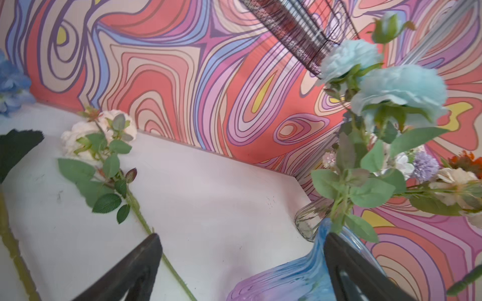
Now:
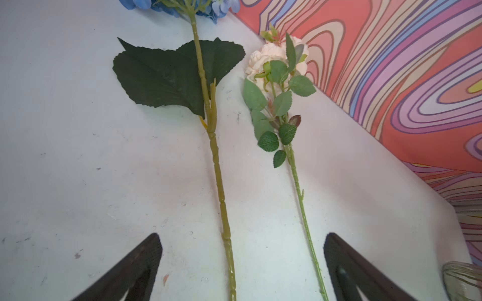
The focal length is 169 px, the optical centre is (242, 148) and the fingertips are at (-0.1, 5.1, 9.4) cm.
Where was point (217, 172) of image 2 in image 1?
[19, 265]
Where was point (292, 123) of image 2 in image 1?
[128, 177]
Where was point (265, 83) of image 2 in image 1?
[93, 153]
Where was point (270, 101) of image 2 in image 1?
[99, 167]
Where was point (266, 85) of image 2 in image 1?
[95, 154]
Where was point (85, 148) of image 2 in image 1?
out of view
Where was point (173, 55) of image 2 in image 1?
out of view
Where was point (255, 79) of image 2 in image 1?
[77, 154]
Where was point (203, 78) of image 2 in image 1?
out of view
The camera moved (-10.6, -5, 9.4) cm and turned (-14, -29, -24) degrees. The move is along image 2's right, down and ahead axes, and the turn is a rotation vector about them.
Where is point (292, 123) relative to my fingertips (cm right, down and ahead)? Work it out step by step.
Match in image 1: (128, 177)
Lens distortion: small
Corrected for the turn = (128, 177) rotated by (14, 29, 24) degrees = (231, 109)
Disparity in x = 231 - 292 = -61 px
Pixels from centre = 231 - 242 = -11 px
Depth = (focal length * move right - pixels from centre * move ahead) / disparity = (169 * (-10.6) - (-11) * 9.4) / (-61) = (-1791.4 - (-103.4)) / (-61) = -1688 / (-61) = 27.7 cm
Right of the camera ~ 8.1 cm
Down from the camera ~ -3.8 cm
From the fingertips = (right, down, depth) - fingertips = (8.1, -3.8, 27.7) - (-0.1, 5.1, 9.4) = (8.2, -8.9, 18.3) cm
Between the fingers? no
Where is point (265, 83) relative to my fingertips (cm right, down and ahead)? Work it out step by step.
Match in image 1: (93, 153)
Lens distortion: small
Corrected for the turn = (93, 153) rotated by (14, 29, 24) degrees = (215, 81)
Disparity in x = 215 - 265 = -50 px
Pixels from centre = 215 - 242 = -27 px
Depth = (focal length * move right - pixels from centre * move ahead) / disparity = (169 * (-10.6) - (-27) * 9.4) / (-50) = (-1791.4 - (-253.8)) / (-50) = -1537.6 / (-50) = 30.8 cm
Right of the camera ~ 4.1 cm
Down from the camera ~ -11.1 cm
From the fingertips = (right, down, depth) - fingertips = (4.1, -11.1, 30.8) - (-0.1, 5.1, 9.4) = (4.2, -16.2, 21.4) cm
Between the fingers? no
